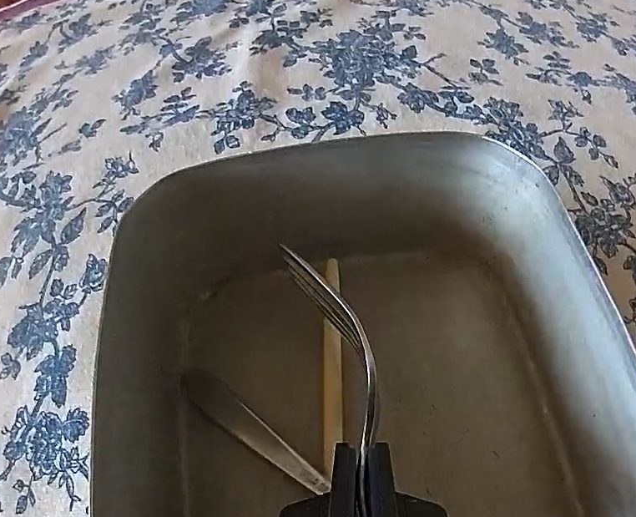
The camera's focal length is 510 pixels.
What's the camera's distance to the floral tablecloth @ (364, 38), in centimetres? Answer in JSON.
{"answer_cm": 31}
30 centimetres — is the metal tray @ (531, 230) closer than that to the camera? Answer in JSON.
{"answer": true}
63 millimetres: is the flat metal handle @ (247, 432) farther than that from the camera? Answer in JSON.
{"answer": true}
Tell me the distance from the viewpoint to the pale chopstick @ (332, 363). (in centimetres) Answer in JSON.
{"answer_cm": 16}
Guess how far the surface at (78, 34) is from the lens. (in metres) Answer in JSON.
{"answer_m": 0.39}
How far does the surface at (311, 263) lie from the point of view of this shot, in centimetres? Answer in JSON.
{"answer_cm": 18}
